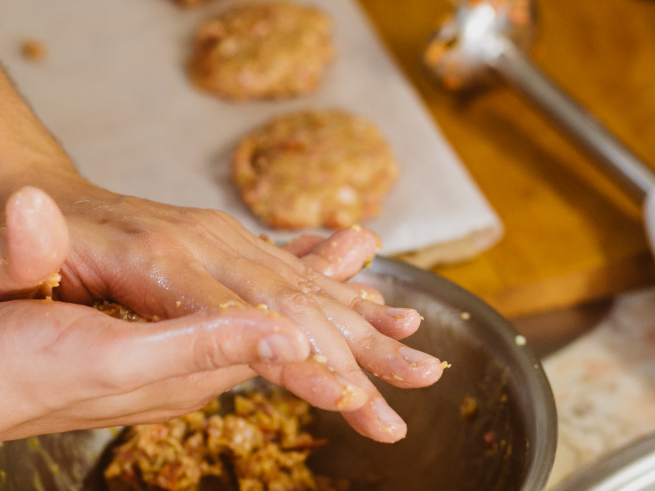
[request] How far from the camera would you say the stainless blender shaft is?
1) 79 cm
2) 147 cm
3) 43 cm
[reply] 1) 79 cm
